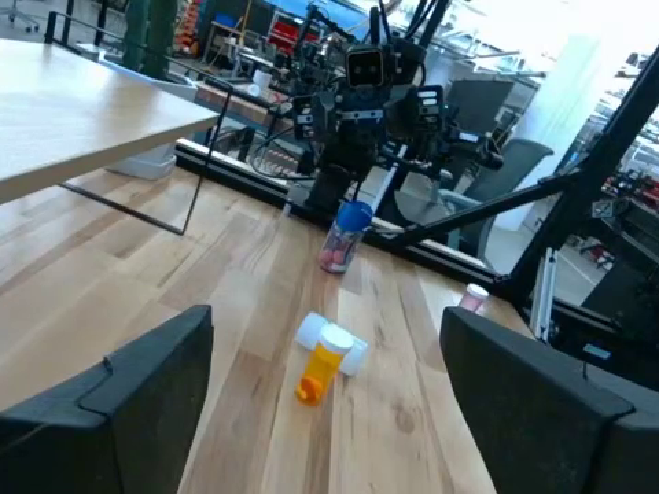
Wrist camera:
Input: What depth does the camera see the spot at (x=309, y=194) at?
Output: 75.1cm
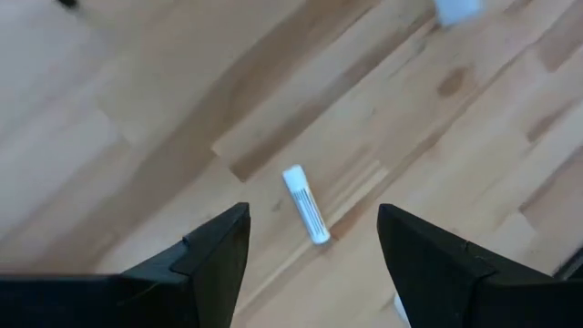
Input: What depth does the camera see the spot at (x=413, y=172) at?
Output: 29.9cm
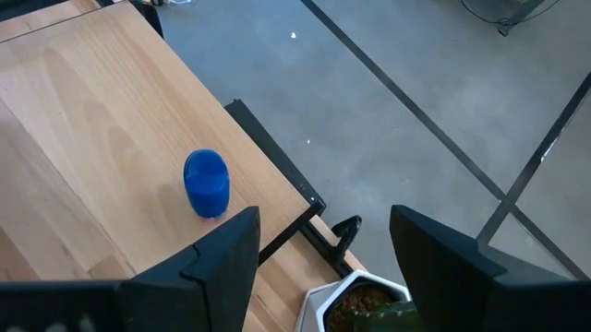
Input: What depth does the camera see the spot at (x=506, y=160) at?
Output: 192.6cm
